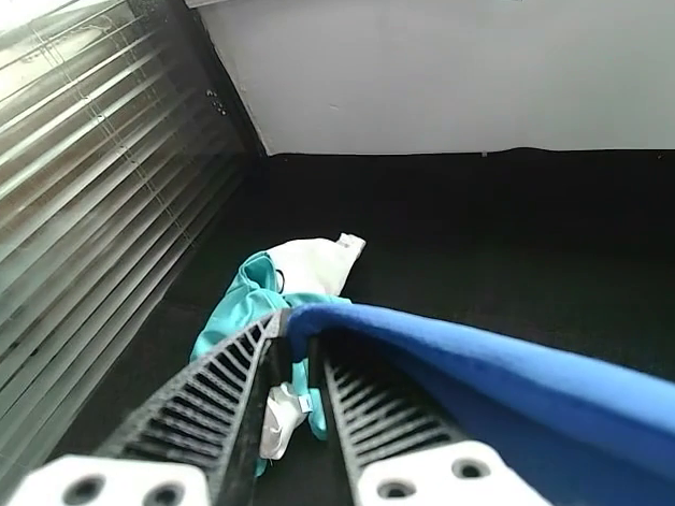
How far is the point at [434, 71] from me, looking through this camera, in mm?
641 millimetres
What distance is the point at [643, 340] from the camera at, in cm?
43.9 centimetres
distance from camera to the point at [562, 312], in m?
0.484 metres
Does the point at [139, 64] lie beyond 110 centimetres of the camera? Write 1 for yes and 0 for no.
0
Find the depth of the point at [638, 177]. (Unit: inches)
23.4 inches
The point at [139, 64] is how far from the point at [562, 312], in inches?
23.9 inches
